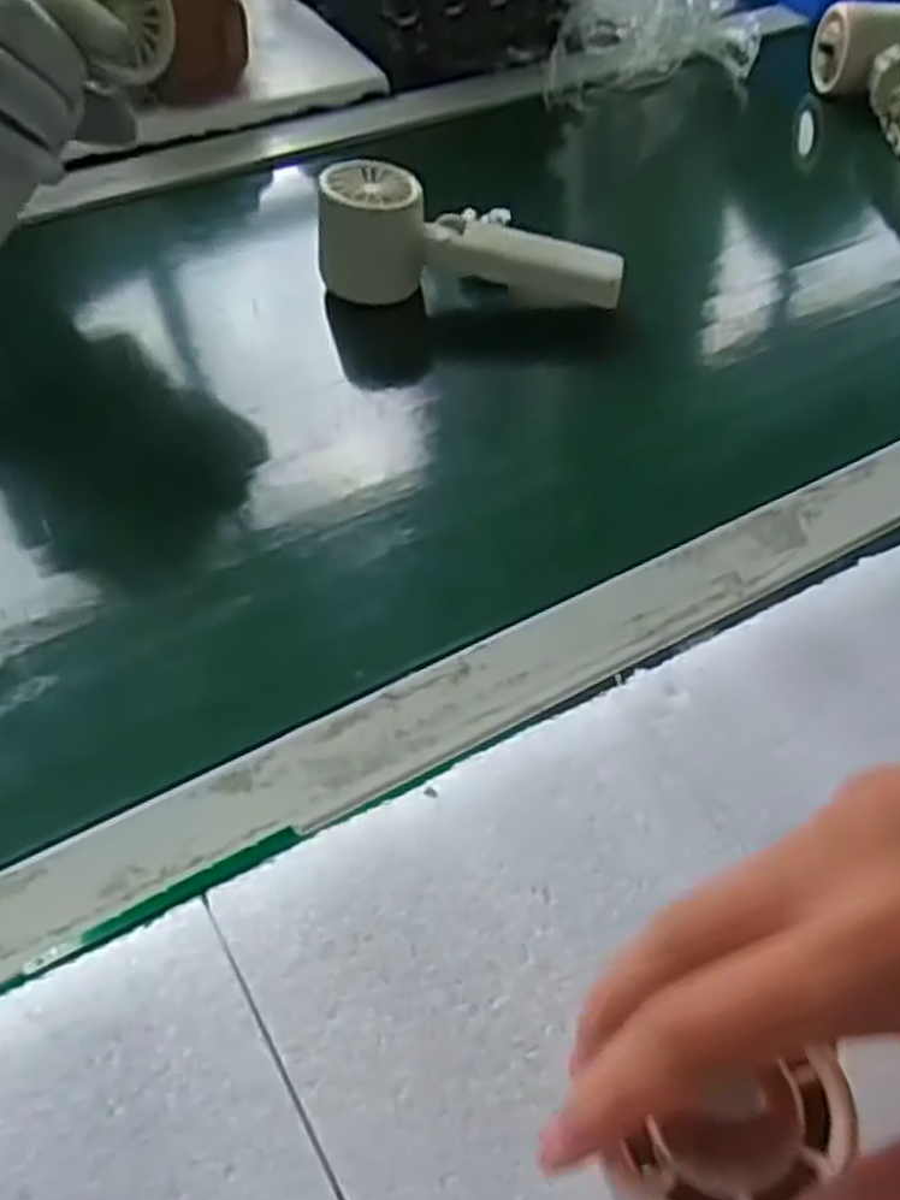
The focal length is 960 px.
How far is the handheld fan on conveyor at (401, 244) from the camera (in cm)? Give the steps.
Edge pixels: (317, 254), (623, 257)
Physical span ≈ 16.8 cm
Span in the image = √((623 - 317)² + (257 - 254)²) = 306 px
Depth = focal length × physical span / span in the image = 960 × 16.8 / 306 = 52.7 cm
